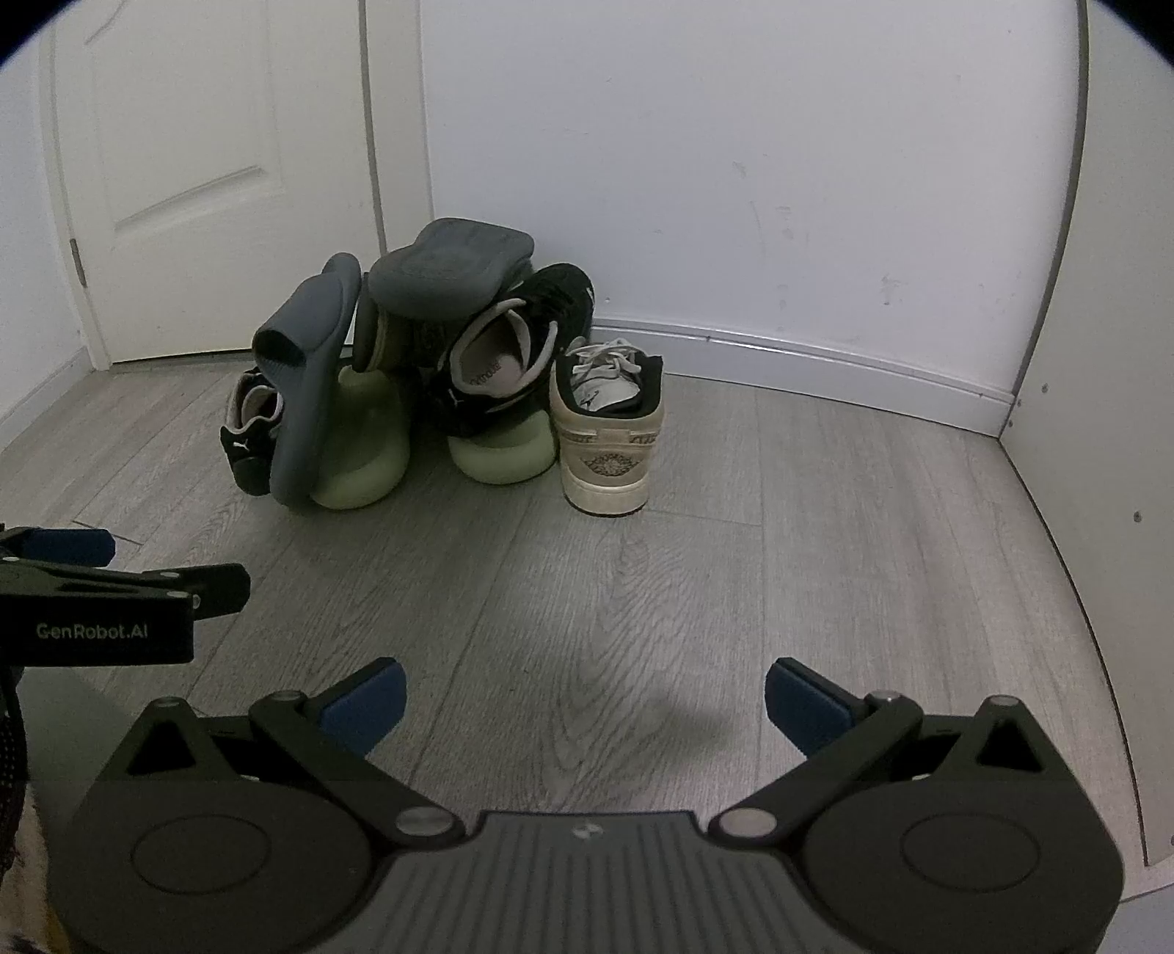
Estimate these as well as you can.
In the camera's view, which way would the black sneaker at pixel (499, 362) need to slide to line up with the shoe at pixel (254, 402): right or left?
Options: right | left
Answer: left
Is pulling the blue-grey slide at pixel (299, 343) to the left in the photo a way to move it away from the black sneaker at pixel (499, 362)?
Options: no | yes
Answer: yes
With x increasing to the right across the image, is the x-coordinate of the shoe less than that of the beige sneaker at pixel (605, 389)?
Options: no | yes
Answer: yes
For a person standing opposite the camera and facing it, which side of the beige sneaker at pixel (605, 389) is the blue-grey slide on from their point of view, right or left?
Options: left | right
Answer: right
